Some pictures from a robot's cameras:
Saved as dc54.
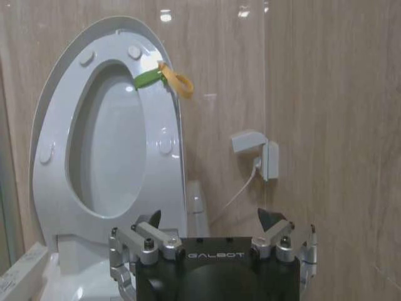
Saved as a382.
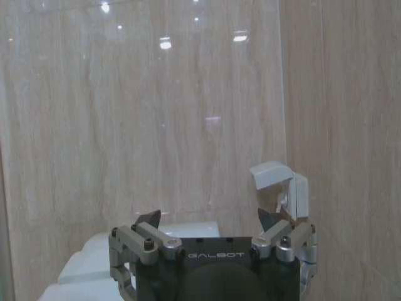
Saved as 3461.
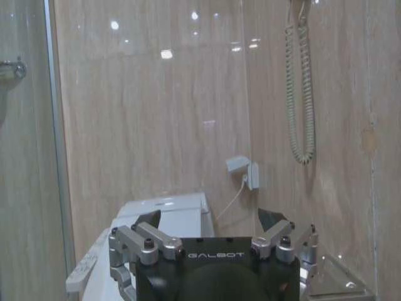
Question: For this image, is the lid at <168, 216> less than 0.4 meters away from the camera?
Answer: nope

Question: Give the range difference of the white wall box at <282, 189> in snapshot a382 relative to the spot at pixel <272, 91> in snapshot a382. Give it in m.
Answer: -0.098 meters

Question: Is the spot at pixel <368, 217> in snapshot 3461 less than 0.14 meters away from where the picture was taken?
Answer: nope

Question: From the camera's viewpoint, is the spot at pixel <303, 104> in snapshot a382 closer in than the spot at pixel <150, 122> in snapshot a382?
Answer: yep

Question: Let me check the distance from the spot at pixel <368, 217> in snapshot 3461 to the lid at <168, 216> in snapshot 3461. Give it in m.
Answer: 0.625 meters

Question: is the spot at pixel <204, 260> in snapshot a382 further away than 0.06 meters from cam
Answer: yep

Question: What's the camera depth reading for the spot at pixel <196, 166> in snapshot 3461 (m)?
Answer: 1.069 meters

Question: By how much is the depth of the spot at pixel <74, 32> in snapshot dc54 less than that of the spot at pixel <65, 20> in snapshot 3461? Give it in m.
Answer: 0.278 meters

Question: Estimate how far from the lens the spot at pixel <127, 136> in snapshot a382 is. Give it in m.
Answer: 0.736 meters

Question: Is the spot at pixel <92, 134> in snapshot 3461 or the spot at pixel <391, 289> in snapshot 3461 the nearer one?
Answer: the spot at pixel <391, 289> in snapshot 3461

